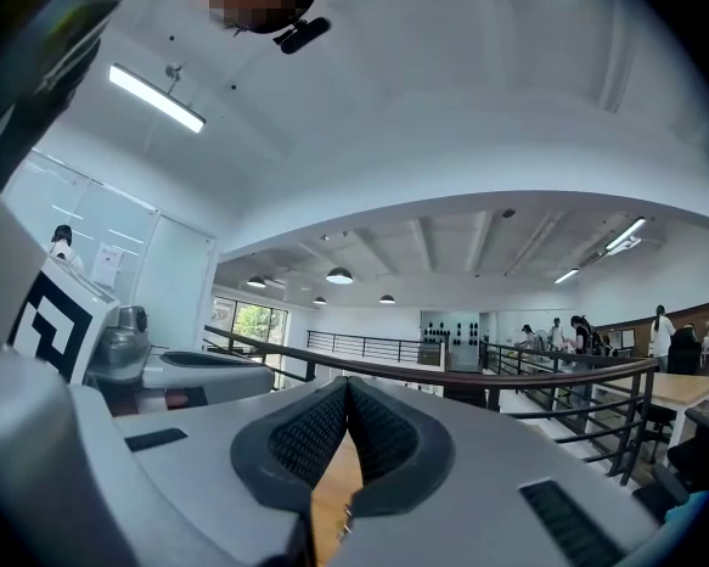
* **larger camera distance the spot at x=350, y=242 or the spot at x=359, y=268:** spot at x=359, y=268
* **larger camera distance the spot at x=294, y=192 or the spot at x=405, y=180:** spot at x=294, y=192
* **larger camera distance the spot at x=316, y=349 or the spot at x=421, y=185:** spot at x=316, y=349
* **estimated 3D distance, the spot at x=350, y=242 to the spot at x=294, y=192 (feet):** 10.3
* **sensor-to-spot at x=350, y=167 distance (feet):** 5.7
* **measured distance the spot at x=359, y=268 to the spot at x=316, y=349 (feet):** 13.7
